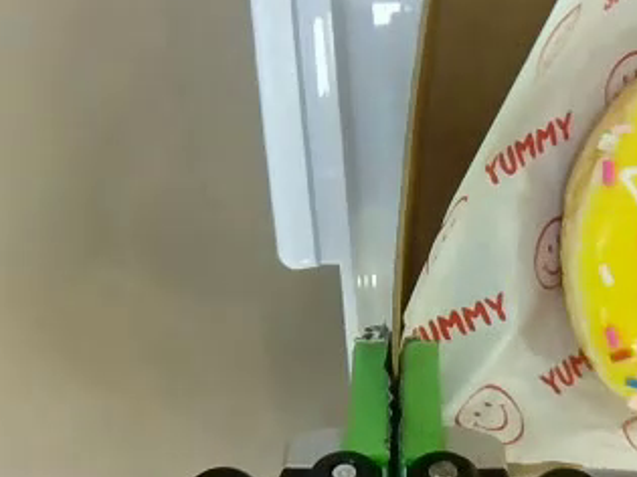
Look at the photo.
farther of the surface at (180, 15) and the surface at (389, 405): The surface at (180, 15)
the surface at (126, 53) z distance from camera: 20.2 cm
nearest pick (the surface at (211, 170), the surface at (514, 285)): The surface at (514, 285)
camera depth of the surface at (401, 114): 19.0 cm
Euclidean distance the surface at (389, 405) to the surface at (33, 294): 15.5 cm
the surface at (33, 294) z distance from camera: 23.8 cm
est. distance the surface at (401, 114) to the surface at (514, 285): 6.0 cm
